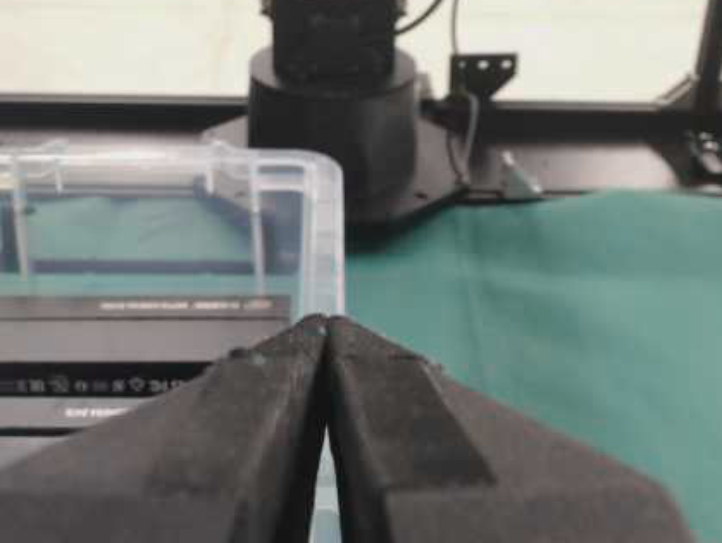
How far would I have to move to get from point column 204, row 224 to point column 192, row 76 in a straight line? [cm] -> 192.9 cm.
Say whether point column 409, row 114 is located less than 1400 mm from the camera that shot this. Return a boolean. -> True
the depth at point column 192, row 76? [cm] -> 237.2 cm.
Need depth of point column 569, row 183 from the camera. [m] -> 0.811 m.
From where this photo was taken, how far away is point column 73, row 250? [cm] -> 51.1 cm.
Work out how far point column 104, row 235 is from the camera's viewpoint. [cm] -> 50.8 cm.
